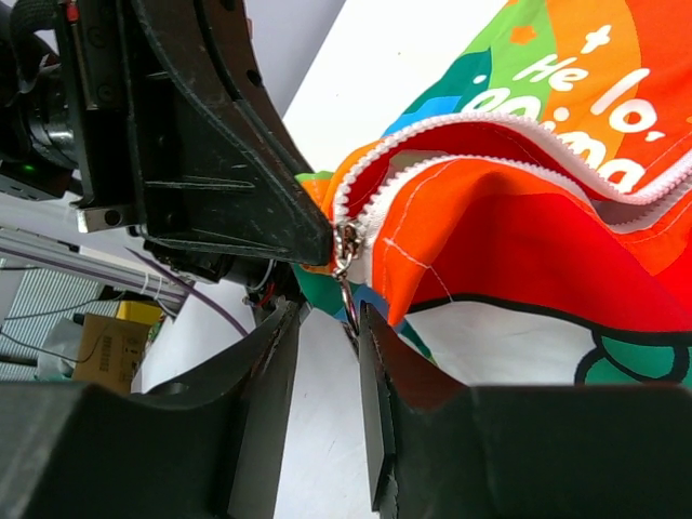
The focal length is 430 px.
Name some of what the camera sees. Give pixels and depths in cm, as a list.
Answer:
- metal zipper slider (346, 236): 12.9 cm

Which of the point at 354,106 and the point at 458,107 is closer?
the point at 458,107

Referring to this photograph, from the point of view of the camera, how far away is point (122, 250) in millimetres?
799

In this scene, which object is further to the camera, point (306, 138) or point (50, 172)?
point (306, 138)

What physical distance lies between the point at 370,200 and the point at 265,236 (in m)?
0.04

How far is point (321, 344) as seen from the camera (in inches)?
16.40

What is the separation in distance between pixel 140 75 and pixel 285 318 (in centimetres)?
10.6

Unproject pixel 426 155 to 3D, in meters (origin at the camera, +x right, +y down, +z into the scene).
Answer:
(0.025, -0.034, 0.130)

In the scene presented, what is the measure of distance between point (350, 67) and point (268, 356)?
555 millimetres

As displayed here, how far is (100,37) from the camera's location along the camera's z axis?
147mm

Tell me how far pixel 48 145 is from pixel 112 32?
0.338 feet

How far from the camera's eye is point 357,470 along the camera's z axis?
0.32 m

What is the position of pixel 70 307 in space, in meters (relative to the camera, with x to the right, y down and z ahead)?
(-0.774, 0.117, 1.179)

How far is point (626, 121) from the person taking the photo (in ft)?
0.70

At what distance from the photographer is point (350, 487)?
323 mm

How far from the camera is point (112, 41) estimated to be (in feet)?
0.49

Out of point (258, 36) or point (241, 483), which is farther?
point (258, 36)

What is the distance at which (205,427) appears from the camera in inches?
2.07
